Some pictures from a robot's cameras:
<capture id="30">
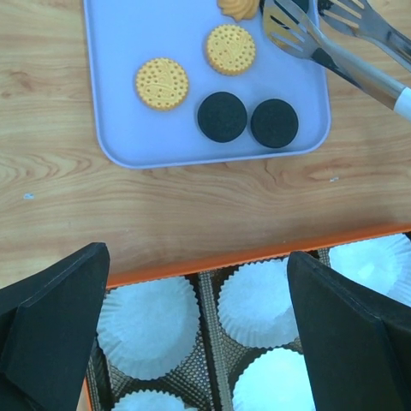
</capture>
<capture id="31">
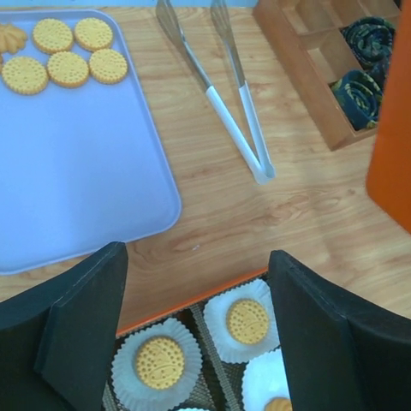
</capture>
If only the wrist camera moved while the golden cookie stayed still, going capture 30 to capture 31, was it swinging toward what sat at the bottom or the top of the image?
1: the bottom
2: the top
2
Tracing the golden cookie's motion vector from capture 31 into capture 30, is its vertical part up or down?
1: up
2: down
1
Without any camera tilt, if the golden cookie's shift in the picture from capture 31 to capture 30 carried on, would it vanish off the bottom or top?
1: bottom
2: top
2
